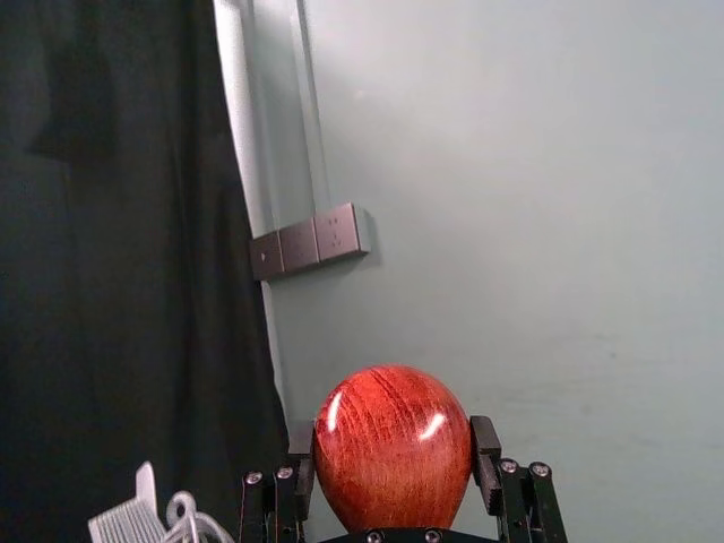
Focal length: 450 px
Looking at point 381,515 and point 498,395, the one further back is point 498,395.
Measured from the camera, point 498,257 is 67.5 cm away.
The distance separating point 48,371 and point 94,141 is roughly 39.0 cm.
